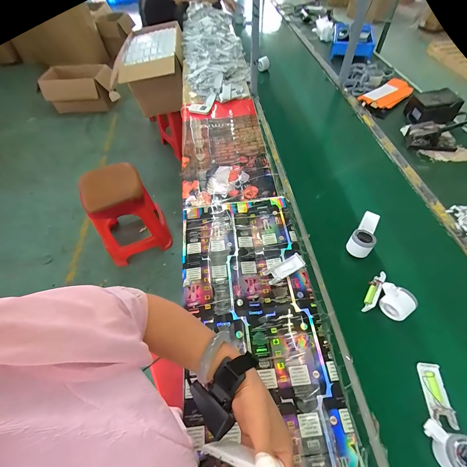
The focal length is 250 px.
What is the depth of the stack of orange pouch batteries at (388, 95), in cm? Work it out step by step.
Opposite edges: (363, 105), (406, 81)
Actual span ≈ 21.9 cm
Span in the image = √((406 − 363)² + (105 − 81)²) = 49 px
Distance = focal length × actual span ÷ span in the image = 250 × 21.9 ÷ 49 = 111.7 cm
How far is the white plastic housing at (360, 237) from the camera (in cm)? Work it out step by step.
Opposite edges: (378, 214), (353, 256)
Actual span ≈ 13.5 cm
Span in the image = √((378 − 353)² + (256 − 214)²) = 49 px
Distance = focal length × actual span ÷ span in the image = 250 × 13.5 ÷ 49 = 68.9 cm
